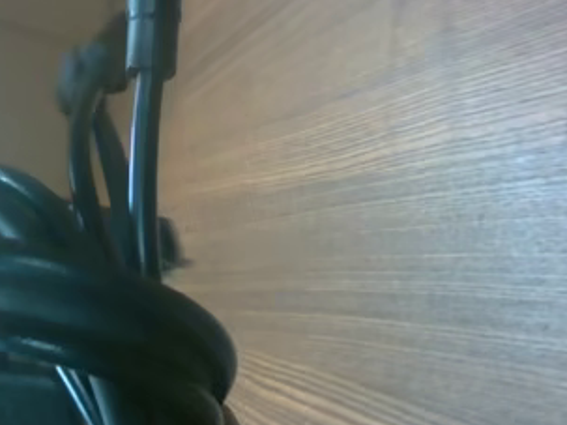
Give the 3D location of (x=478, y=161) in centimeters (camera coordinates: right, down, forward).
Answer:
(8.8, -2.3, 29.9)

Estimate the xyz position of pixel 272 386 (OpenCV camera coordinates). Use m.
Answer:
(-0.009, 0.118, 0.417)

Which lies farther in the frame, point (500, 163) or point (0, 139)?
point (0, 139)

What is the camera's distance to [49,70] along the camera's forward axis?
0.854 metres

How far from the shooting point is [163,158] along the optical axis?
633 millimetres

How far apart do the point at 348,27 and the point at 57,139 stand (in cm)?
58.6

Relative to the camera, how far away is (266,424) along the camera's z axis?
1.364 feet

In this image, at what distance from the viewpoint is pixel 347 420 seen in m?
0.351

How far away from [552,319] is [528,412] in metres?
0.039

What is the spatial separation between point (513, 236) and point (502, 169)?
0.031 metres

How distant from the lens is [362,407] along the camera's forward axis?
343 millimetres

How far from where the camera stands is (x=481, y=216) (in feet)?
0.968

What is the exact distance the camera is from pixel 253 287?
450mm

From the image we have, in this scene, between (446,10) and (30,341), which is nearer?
(30,341)

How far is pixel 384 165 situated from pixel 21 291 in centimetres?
29.5

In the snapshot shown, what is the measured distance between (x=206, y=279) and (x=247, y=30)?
0.696ft

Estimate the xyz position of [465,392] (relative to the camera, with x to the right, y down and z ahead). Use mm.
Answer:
(79, 81, 290)

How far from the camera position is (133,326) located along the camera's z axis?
7.3cm

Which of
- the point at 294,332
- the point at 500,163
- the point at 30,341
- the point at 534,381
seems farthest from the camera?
the point at 294,332

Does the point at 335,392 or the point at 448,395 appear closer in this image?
the point at 448,395

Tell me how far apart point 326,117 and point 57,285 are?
34.2cm

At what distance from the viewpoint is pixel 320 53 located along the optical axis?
41.5 centimetres

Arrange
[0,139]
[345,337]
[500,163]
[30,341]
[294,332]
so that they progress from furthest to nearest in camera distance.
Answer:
[0,139]
[294,332]
[345,337]
[500,163]
[30,341]
